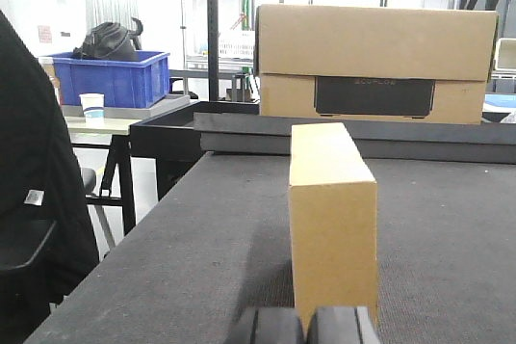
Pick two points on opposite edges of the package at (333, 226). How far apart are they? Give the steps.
Physical size ≈ 5.5 cm
Endpoints: (290, 226), (376, 226)
Size in pixels = 376 - 290 = 86 px
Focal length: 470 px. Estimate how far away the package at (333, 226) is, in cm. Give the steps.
Distance = focal length * physical size / size in pixels = 470 * 5.5 / 86 = 30.1 cm
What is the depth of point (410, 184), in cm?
81.9
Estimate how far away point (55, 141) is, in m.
1.014
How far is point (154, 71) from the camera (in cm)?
172.7
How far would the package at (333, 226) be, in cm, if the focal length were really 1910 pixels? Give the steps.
Distance = focal length * physical size / size in pixels = 1910 * 5.5 / 86 = 122.2 cm
